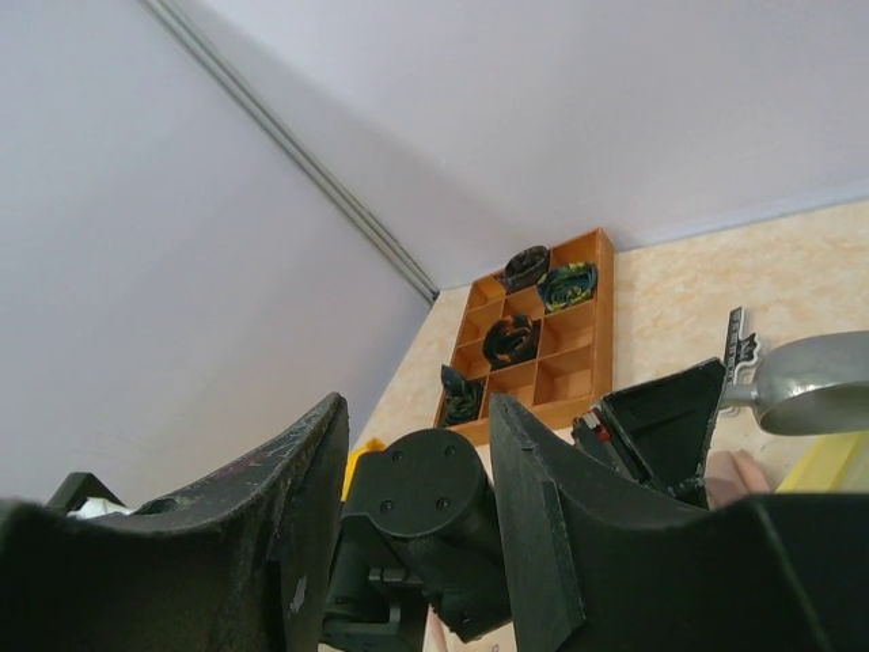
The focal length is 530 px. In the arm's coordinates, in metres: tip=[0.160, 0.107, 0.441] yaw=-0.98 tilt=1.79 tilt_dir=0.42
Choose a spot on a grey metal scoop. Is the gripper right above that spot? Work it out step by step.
Grey metal scoop: pixel (809, 383)
Where the gripper would land: below the picture
Gap right in the picture: about 0.115 m
Gap up in the picture: about 0.101 m
Picture right, in the arm's axes = (cos(yaw), sin(yaw)) = (cos(-0.98), sin(-0.98)) = (0.557, -0.830)
Picture up, in the arm's axes = (-sin(yaw), cos(yaw)) = (0.830, 0.557)
Move = gap right * picture right + gap up * picture up = 0.115 * (0.557, -0.830) + 0.101 * (0.830, 0.557) = (0.148, -0.039) m
Target = tip + move = (0.160, 0.107) + (0.148, -0.039) = (0.308, 0.068) m
Length of the move = sqrt(0.148^2 + (-0.039)^2) = 0.153 m
Lined up (within 0.02 m)? 0.153 >= 0.02, so no
